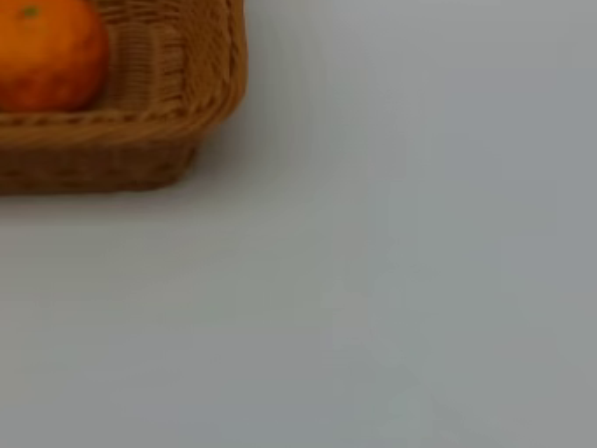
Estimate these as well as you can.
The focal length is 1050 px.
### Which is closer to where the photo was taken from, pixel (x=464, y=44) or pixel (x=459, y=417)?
pixel (x=459, y=417)

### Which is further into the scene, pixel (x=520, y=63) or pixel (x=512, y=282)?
pixel (x=520, y=63)

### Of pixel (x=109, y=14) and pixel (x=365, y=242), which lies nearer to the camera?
pixel (x=365, y=242)

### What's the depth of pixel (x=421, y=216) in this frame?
about 21.1in

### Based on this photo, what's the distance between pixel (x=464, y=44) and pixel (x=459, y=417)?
about 10.6in

